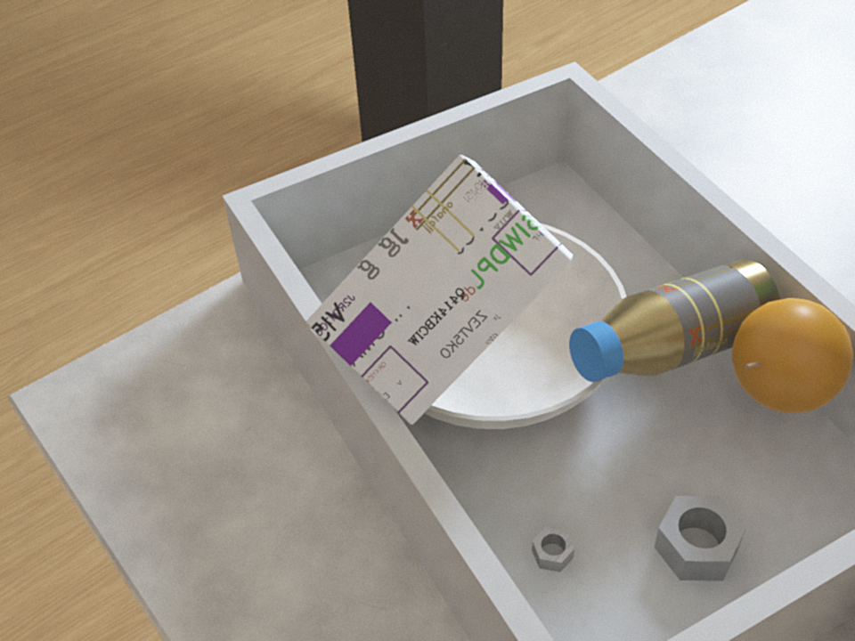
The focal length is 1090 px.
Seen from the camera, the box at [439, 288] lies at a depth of 53.5 cm.
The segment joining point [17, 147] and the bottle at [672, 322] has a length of 183.9 cm.
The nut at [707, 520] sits 57.3 cm from the camera.
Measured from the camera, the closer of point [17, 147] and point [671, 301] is point [671, 301].
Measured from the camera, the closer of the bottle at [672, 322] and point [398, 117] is the bottle at [672, 322].
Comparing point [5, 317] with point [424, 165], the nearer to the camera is point [424, 165].
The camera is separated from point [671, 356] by 57.5 cm.
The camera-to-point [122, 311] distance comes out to 182.1 cm.
